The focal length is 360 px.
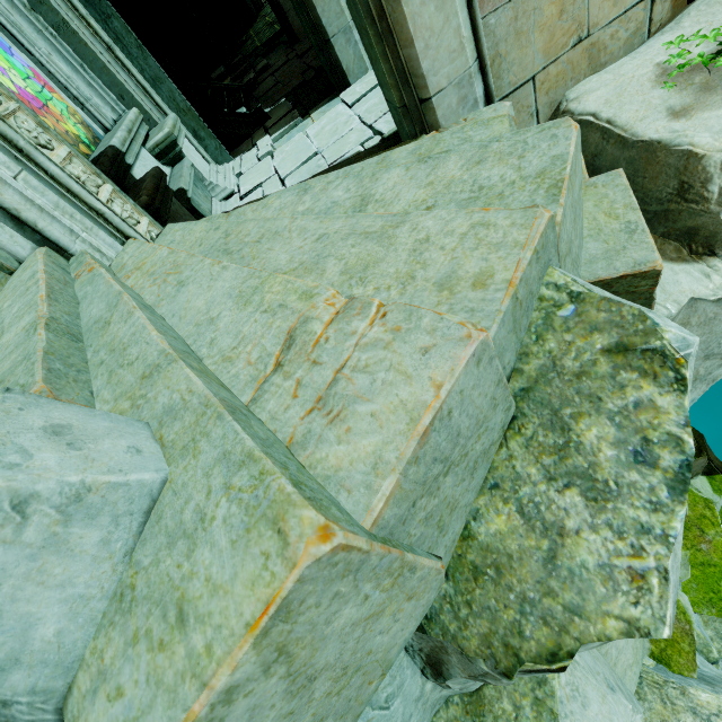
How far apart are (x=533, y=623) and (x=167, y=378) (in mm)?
1516

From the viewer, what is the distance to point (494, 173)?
190 centimetres

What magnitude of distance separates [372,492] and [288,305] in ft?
3.09

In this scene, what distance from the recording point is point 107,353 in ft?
5.39

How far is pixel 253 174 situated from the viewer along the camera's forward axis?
619 centimetres

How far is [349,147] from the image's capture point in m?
4.97

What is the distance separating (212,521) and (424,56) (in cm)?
359

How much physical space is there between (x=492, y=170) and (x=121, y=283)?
2379 mm

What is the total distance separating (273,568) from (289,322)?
100 cm

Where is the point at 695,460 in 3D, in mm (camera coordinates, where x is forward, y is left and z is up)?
(7785, -7213, -2153)

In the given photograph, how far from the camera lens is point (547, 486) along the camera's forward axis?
1.32 m

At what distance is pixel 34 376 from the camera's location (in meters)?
1.34

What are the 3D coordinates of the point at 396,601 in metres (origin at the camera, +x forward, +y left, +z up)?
(1.05, -0.10, -0.70)

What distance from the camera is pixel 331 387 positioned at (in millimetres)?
1205

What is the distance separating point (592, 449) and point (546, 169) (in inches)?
51.5

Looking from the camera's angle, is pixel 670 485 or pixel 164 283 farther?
pixel 164 283

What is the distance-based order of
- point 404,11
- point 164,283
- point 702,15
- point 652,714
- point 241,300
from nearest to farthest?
point 241,300 < point 164,283 < point 404,11 < point 702,15 < point 652,714

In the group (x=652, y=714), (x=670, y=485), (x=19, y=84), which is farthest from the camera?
(x=19, y=84)

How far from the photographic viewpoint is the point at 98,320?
1924 millimetres

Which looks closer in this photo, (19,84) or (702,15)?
(702,15)

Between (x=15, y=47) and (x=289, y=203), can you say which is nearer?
(x=289, y=203)

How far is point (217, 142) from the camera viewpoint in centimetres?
701

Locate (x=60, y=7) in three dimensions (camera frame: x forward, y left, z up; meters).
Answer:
(5.05, 4.21, 4.95)
